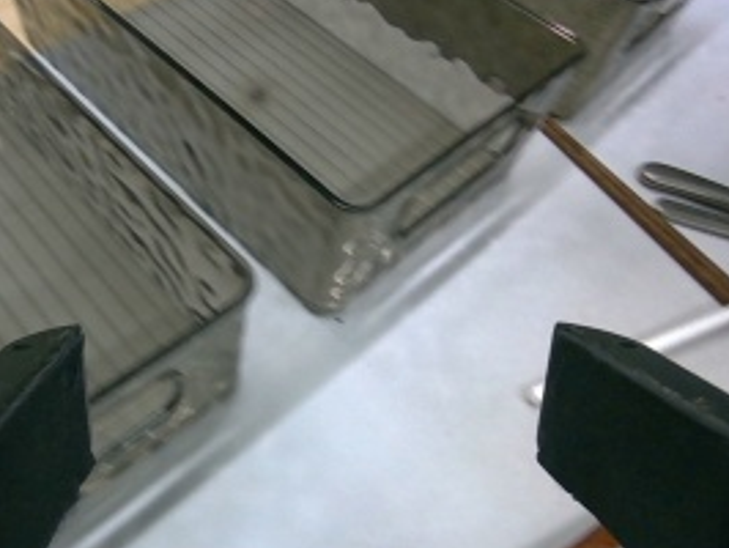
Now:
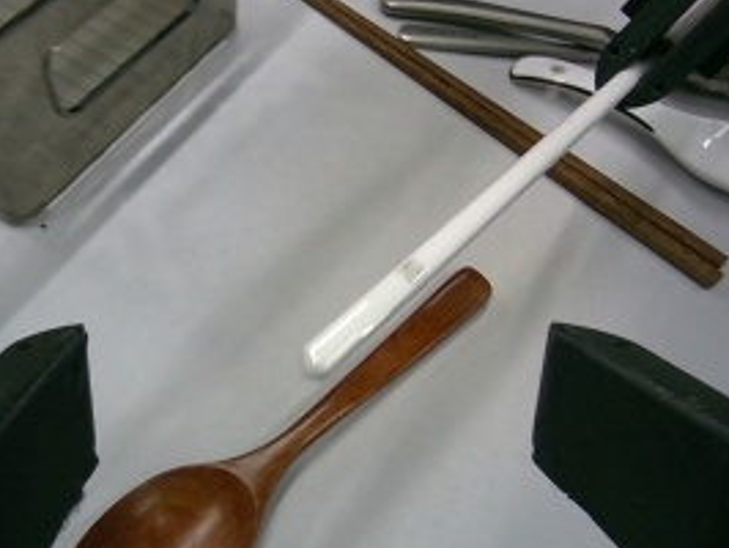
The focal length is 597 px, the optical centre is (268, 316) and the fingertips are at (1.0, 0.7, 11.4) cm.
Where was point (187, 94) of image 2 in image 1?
[465, 225]
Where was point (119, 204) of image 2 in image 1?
[404, 314]
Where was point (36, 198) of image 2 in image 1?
[340, 296]
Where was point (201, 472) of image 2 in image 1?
out of view
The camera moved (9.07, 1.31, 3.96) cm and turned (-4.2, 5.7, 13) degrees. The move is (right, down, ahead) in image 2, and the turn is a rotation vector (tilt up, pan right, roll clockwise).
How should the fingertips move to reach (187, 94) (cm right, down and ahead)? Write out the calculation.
In image 1: (465, 225)
Lens distortion: small
With the camera's turn undone = (465, 225) rotated by (4.2, -5.7, -13) degrees = (374, 148)
Shift in x = 374 − 187 = 187 px
Pixels from centre = 374 − 268 = 106 px
Depth = (focal length × move right − pixels from centre × move ahead) / shift = (597 × 9.07 − 106 × 3.96) / 187 = (5414.79 − 419.76) / 187 = 4995.03 / 187 = 26.7 cm
Right of the camera = (x − centre x) × depth / focal length = (187 − 268) × 26.7 / 597 = -3.6 cm
Down from the camera = (y − centre y) × depth / focal length = (94 − 316) × 26.7 / 597 = -9.9 cm
From the fingertips = (right, down, depth) − fingertips = (-3.6, -9.9, 26.7) − (1.0, 0.7, 11.4) = (-4.6, -10.6, 15.3) cm
Would the fingertips close on that exact spot? no
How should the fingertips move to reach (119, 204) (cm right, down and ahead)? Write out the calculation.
In image 1: (404, 314)
Lens distortion: small
With the camera's turn undone = (404, 314) rotated by (4.2, -5.7, -13) degrees = (335, 247)
Shift in x = 335 − 119 = 216 px
Pixels from centre = 335 − 268 = 67 px
Depth = (focal length × move right − pixels from centre × move ahead) / shift = (597 × 9.07 − 67 × 3.96) / 216 = (5414.79 − 265.32) / 216 = 5149.47 / 216 = 23.8 cm
Right of the camera = (x − centre x) × depth / focal length = (119 − 268) × 23.8 / 597 = -5.9 cm
Down from the camera = (y − centre y) × depth / focal length = (204 − 316) × 23.8 / 597 = -4.5 cm
From the fingertips = (right, down, depth) − fingertips = (-5.9, -4.5, 23.8) − (1.0, 0.7, 11.4) = (-6.9, -5.2, 12.4) cm
Would the fingertips close on that exact spot? no
